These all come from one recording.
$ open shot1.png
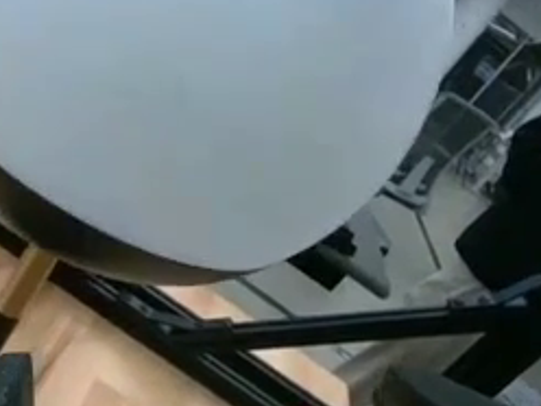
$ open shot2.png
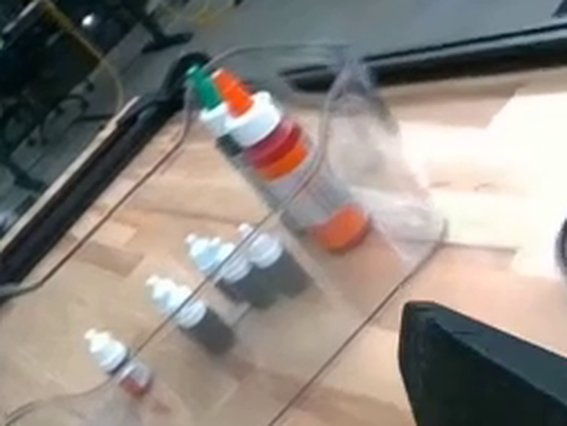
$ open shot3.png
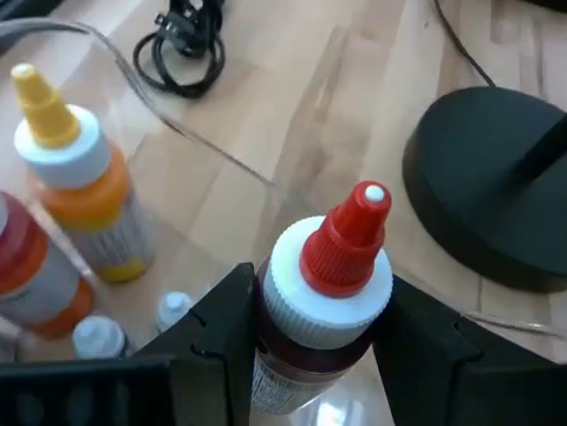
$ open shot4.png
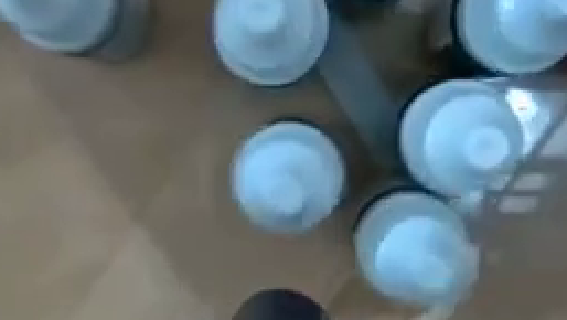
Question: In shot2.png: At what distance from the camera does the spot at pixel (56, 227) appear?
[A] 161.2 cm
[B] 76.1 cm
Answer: B

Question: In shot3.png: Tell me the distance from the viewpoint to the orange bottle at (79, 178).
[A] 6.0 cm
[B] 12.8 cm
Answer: B

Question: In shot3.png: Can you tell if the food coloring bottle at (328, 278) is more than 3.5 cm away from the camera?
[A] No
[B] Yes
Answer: B

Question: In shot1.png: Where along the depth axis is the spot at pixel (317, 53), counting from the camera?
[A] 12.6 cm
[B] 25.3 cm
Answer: B

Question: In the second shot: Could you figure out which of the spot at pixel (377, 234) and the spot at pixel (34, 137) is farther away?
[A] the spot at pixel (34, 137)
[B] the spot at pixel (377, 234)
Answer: A

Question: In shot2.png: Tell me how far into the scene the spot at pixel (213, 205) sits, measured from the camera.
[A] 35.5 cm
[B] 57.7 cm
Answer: B

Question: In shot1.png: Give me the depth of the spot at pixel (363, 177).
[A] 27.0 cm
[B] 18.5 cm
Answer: A

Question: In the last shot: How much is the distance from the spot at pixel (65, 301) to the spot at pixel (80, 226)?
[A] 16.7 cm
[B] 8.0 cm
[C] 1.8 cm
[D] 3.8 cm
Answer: C

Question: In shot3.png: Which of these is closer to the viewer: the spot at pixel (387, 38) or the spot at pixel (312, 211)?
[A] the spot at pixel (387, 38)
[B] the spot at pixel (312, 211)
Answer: B

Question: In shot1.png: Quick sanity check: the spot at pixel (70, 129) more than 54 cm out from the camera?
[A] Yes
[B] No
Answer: B

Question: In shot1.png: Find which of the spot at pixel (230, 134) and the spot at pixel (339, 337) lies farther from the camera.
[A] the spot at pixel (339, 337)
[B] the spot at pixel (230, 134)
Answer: A

